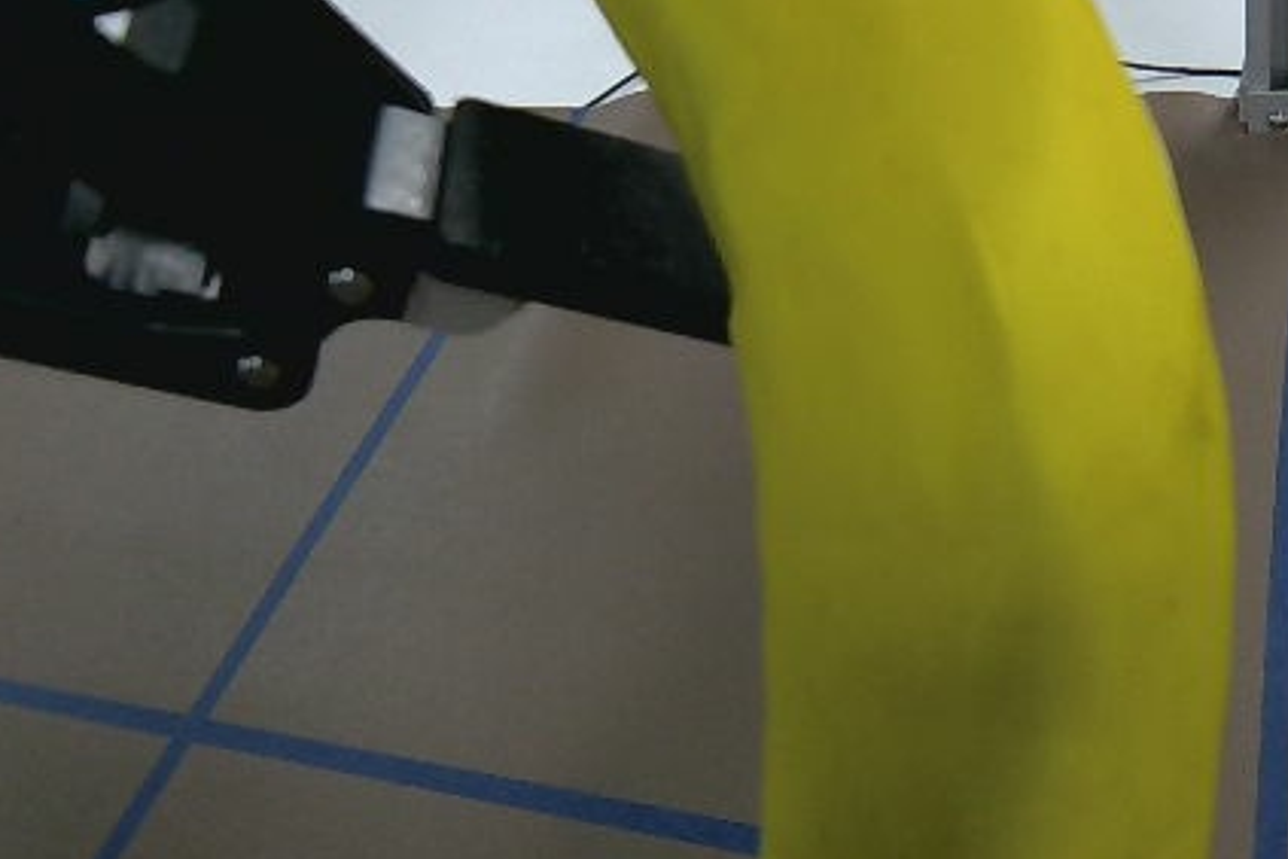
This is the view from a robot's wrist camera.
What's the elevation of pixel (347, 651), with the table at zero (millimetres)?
0mm
